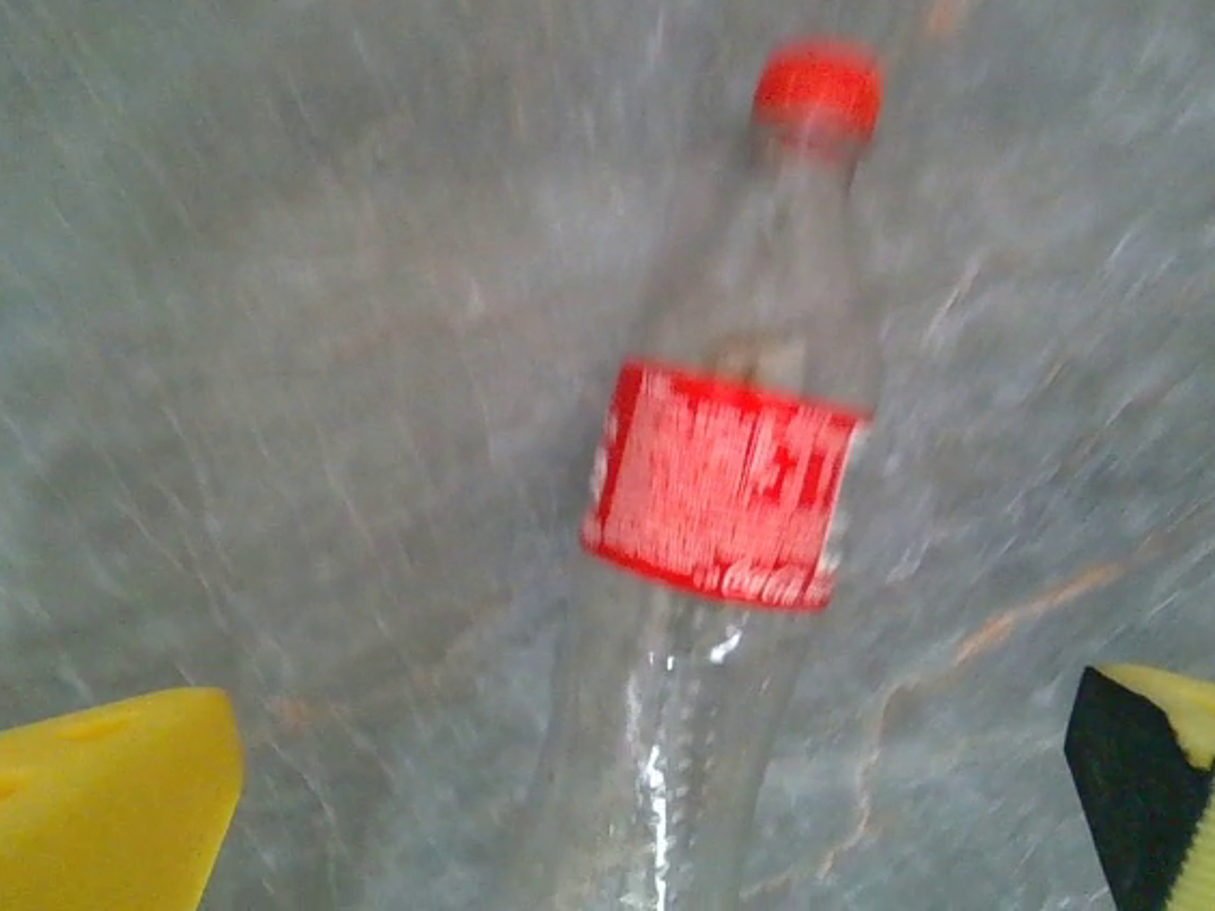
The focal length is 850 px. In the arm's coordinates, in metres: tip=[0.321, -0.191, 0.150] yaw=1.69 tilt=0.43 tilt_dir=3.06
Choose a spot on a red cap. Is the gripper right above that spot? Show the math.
Red cap: pixel (815, 80)
Going straight down, the gripper lands at: (618, 543)
Offset right in the picture ≈ 0.049 m
Offset up in the picture ≈ 0.105 m
Picture right, in the arm's axes = (cos(yaw), sin(yaw)) = (cos(1.69), sin(1.69)) = (-0.119, 0.993)
Picture up, in the arm's axes = (-sin(yaw), cos(yaw)) = (-0.993, -0.119)
Move = offset right × picture right + offset up × picture up = 0.049 × (-0.119, 0.993) + 0.105 × (-0.993, -0.119) = (-0.110, 0.036) m
Target = tip + move = (0.321, -0.191) + (-0.110, 0.036) = (0.211, -0.155) m
Distance to move = √((-0.110)² + 0.036²) = 0.116 m
Lined up (within 0.02 m)? 0.116 ≥ 0.02, so no
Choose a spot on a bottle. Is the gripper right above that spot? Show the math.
Bottle: pixel (709, 539)
Going straight down, the gripper lands at: (618, 543)
Offset right in the picture ≈ 0.019 m
Offset up in the picture ≈ 0.003 m
Picture right, in the arm's axes = (cos(yaw), sin(yaw)) = (cos(1.69), sin(1.69)) = (-0.119, 0.993)
Picture up, in the arm's axes = (-sin(yaw), cos(yaw)) = (-0.993, -0.119)
Move = offset right × picture right + offset up × picture up = 0.019 × (-0.119, 0.993) + 0.003 × (-0.993, -0.119) = (-0.005, 0.019) m
Target = tip + move = (0.321, -0.191) + (-0.005, 0.019) = (0.316, -0.172) m
Distance to move = √((-0.005)² + 0.019²) = 0.01965 m
Lined up (within 0.02 m)? 0.01965 < 0.02, so yes
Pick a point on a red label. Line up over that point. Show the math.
Red label: pixel (716, 470)
Going straight down, the gripper lands at: (618, 543)
Offset right in the picture ≈ 0.021 m
Offset up in the picture ≈ 0.017 m
Picture right, in the arm's axes = (cos(yaw), sin(yaw)) = (cos(1.69), sin(1.69)) = (-0.119, 0.993)
Picture up, in the arm's axes = (-sin(yaw), cos(yaw)) = (-0.993, -0.119)
Move = offset right × picture right + offset up × picture up = 0.021 × (-0.119, 0.993) + 0.017 × (-0.993, -0.119) = (-0.019, 0.019) m
Target = tip + move = (0.321, -0.191) + (-0.019, 0.019) = (0.302, -0.172) m
Distance to move = √((-0.019)² + 0.019²) = 0.027 m
Lined up already (within 0.02 m)? 0.027 ≥ 0.02, so no
